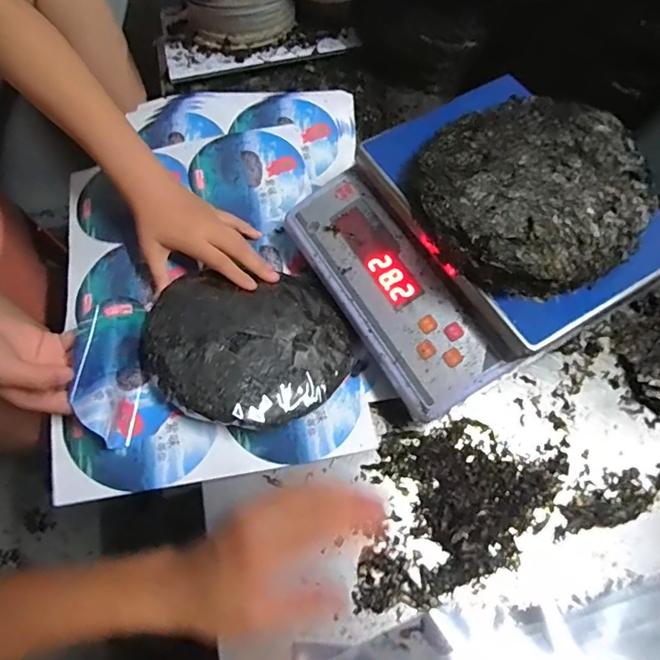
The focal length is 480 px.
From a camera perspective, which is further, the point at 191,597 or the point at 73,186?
the point at 73,186

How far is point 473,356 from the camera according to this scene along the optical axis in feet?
1.518

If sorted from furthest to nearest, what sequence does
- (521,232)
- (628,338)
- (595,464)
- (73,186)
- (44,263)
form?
(44,263), (73,186), (628,338), (595,464), (521,232)

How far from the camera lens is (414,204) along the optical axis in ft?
1.512

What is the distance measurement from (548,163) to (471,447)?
0.281 metres

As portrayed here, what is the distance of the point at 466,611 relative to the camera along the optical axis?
1.442ft

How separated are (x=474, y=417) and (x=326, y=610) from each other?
0.237 m

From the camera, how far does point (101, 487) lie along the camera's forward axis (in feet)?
1.464

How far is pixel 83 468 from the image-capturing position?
446 mm

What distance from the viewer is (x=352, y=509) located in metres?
0.468

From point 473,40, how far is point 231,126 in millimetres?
330

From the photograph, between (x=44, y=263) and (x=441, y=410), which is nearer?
(x=441, y=410)

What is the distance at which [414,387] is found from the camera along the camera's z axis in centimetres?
46.7

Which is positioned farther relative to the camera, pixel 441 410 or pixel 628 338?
pixel 628 338

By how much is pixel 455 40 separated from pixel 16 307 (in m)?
0.779

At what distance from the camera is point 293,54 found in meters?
0.716

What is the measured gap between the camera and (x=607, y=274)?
45.0 centimetres

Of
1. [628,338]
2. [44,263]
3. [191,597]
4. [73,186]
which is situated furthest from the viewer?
[44,263]

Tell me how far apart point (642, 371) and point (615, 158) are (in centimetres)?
22.2

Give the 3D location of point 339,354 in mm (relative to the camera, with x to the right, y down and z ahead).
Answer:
(9, 25, 493)

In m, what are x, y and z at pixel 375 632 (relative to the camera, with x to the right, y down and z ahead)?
(0.040, 0.270, 0.426)

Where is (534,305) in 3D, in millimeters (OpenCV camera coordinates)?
(183, -21, 448)

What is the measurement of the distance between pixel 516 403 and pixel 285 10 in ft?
2.073
